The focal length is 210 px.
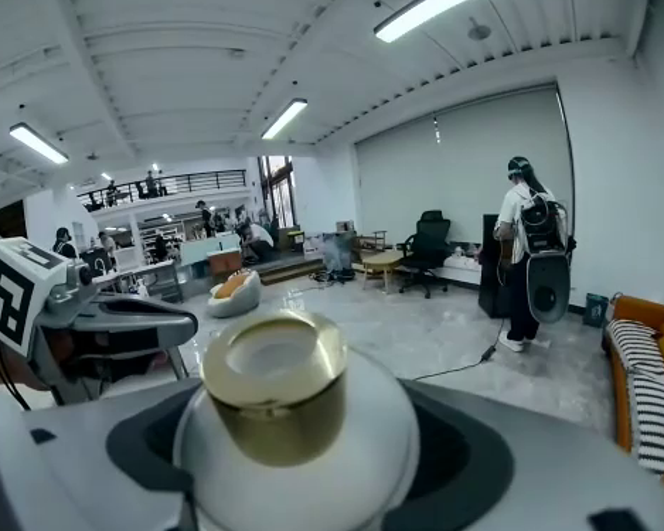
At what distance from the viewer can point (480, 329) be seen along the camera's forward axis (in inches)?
76.56

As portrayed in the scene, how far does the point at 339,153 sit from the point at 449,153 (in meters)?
2.37

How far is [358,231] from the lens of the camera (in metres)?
4.66

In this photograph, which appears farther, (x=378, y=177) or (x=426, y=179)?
(x=378, y=177)

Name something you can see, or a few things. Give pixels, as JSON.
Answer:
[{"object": "gold lid", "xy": [273, 390]}]

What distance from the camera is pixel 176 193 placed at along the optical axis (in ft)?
24.86

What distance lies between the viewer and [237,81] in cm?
198.4

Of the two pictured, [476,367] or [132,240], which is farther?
[132,240]

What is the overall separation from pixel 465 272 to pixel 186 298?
4.93 metres

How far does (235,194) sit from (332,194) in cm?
574.4

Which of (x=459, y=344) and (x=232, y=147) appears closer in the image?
(x=459, y=344)

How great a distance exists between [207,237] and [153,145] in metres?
2.24

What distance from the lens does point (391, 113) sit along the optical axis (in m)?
3.24

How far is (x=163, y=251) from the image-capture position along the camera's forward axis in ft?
23.88

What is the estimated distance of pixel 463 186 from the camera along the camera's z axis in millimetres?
2924

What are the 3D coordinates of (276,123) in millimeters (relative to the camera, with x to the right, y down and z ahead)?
(-742, -2068, 2738)

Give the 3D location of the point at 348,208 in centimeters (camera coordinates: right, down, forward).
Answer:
(38.6, -124.5, 468.3)

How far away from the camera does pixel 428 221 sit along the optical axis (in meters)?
3.25
